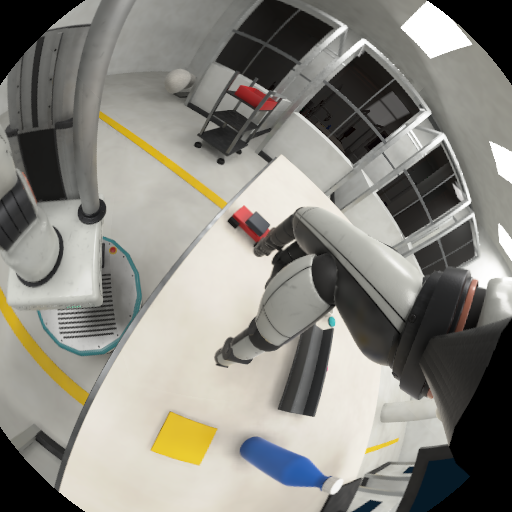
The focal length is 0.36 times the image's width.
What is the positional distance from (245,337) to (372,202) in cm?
323.2

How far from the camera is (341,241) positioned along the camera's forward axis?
97 millimetres

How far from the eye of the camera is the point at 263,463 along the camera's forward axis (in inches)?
6.81

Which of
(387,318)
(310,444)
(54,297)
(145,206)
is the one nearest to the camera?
(387,318)

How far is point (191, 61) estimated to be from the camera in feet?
10.243

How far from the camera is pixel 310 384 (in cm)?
39.2

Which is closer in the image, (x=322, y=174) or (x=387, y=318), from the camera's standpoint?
(x=387, y=318)

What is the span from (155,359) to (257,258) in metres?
0.347

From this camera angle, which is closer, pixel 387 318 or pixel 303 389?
pixel 387 318

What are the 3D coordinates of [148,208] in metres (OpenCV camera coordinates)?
(-0.847, -0.374, 1.261)

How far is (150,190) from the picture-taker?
133.3 cm

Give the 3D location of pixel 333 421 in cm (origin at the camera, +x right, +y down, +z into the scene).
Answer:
(23.8, 50.9, 37.3)

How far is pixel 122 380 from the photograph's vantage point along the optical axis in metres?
0.203

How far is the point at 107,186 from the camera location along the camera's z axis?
1099 millimetres

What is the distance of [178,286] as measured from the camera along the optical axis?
344mm

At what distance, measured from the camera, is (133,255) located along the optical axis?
1058 mm

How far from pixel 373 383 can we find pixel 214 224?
883 mm

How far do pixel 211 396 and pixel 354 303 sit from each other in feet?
1.115

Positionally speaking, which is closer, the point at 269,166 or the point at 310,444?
the point at 310,444

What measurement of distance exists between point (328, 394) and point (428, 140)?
19.724ft

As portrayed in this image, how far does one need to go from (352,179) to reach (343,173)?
116.7 centimetres

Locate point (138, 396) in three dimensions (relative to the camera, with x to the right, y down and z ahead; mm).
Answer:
(-199, 238, 205)

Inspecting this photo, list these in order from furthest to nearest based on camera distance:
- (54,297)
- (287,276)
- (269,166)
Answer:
(269,166) → (54,297) → (287,276)
